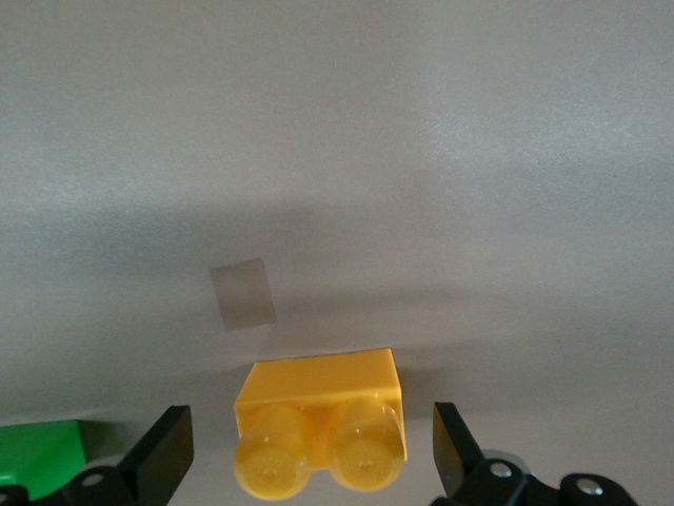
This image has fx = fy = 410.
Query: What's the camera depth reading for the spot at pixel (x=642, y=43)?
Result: 167 millimetres
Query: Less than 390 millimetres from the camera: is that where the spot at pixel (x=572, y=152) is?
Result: Yes
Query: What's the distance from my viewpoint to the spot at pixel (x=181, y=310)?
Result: 183 millimetres
